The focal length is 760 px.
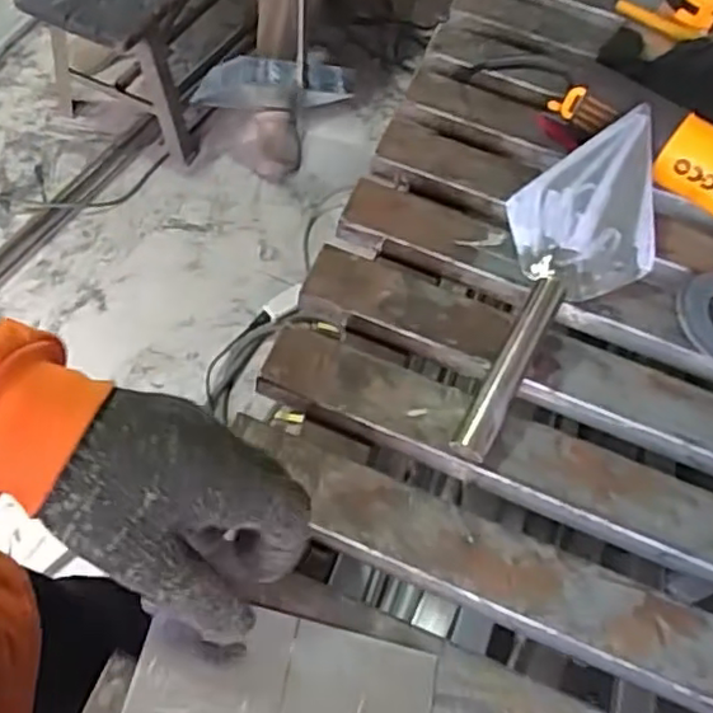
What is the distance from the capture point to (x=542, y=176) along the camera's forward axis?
568 mm

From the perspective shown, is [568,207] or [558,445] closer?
[558,445]

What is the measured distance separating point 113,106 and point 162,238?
0.411 m

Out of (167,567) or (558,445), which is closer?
(167,567)

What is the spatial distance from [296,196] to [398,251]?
129.0cm

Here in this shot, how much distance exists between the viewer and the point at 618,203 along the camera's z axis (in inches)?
22.58

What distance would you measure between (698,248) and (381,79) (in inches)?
62.21

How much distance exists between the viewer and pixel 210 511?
0.349m

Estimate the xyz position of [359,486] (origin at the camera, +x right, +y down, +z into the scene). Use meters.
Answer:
(0.000, 0.078, 0.467)

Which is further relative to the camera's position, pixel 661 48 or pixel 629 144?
pixel 661 48

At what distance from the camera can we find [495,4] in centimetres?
76.1

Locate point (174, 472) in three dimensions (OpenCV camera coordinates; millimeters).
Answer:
(-82, 51, 337)

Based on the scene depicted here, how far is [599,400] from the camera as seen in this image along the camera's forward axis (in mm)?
525

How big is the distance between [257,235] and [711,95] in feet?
3.730

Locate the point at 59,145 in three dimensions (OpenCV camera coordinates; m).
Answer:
(-0.715, -0.507, 1.738)

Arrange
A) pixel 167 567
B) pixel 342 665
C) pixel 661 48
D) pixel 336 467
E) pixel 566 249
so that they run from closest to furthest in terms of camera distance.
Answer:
pixel 167 567
pixel 342 665
pixel 336 467
pixel 566 249
pixel 661 48

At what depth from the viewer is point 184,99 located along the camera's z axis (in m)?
1.780

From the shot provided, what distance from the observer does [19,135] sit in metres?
1.744

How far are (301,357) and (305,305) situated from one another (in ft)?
0.184

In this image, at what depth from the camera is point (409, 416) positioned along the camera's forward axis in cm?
49.6

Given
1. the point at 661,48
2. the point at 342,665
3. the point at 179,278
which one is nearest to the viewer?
the point at 342,665

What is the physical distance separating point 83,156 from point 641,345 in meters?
1.511

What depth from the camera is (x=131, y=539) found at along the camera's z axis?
0.329m
